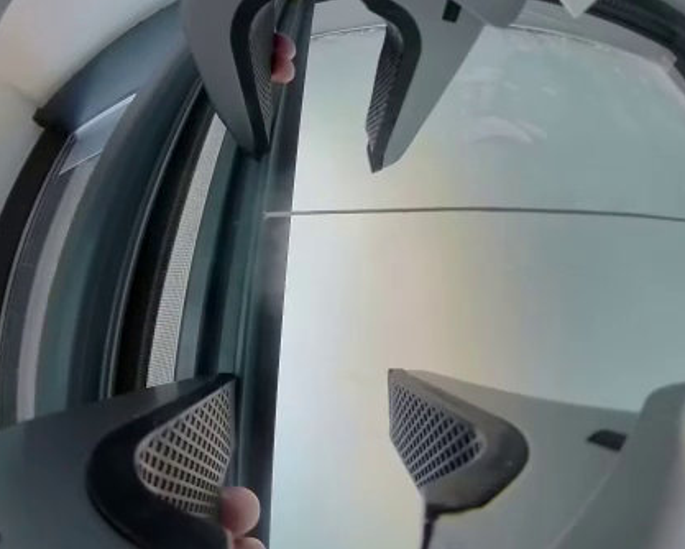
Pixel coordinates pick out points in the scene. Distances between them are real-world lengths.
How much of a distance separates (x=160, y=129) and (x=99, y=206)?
0.058 metres

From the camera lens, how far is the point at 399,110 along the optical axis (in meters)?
0.105

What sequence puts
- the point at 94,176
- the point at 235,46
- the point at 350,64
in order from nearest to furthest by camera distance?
the point at 235,46, the point at 94,176, the point at 350,64

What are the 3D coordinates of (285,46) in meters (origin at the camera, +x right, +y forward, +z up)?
(-0.027, 0.100, 0.122)

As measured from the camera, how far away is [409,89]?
0.311ft

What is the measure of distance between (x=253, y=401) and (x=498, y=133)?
0.938 feet

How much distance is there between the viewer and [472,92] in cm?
21.4

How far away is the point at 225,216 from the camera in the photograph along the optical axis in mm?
100

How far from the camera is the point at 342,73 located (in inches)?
9.53

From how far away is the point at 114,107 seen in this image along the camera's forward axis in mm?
358

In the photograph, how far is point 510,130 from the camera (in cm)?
20.0

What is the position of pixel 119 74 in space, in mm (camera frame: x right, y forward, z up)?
(-443, 290, 408)

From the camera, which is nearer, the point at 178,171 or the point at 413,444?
the point at 413,444

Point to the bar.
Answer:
(263,336)

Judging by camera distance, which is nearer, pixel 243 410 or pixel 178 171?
pixel 243 410

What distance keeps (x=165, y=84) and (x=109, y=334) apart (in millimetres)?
163

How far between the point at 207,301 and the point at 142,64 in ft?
1.847

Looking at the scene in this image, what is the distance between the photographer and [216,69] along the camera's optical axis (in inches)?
2.97
